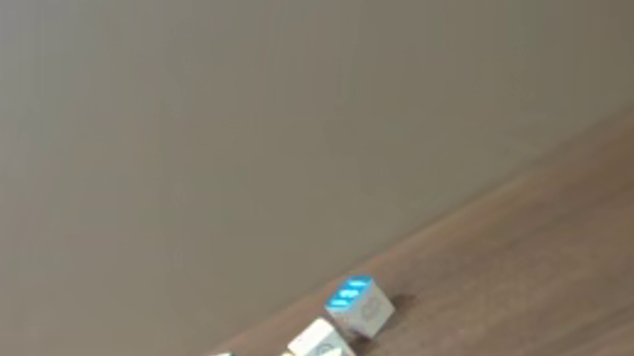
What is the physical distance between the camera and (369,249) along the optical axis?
26.00 inches

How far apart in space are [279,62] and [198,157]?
0.104m

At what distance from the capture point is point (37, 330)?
726 millimetres

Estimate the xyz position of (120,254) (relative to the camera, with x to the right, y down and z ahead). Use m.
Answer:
(-0.165, 0.066, 0.687)

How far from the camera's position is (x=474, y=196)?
629mm

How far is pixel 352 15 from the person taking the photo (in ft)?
1.936

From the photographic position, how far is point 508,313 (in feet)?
1.511

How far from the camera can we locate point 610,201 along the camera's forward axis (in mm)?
495

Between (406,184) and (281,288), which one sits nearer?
(406,184)

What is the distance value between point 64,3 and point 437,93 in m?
0.286

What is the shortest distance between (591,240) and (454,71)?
0.184 meters

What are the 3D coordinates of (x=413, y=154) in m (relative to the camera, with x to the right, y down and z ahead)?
(0.078, -0.018, 0.625)

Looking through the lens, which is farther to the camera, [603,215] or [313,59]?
[313,59]

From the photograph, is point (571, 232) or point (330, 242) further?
point (330, 242)

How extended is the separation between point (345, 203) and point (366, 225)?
0.027 metres

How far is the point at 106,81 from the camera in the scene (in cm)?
63.0

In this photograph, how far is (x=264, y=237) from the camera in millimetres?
667

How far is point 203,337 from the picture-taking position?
2.330 ft

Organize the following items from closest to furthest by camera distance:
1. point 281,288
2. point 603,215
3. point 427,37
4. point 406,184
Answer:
point 603,215, point 427,37, point 406,184, point 281,288

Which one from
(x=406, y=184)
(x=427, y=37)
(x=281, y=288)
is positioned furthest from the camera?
(x=281, y=288)

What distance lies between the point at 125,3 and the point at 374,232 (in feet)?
0.858

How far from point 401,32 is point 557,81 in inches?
4.87

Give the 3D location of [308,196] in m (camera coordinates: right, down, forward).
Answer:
(-0.005, 0.015, 0.649)
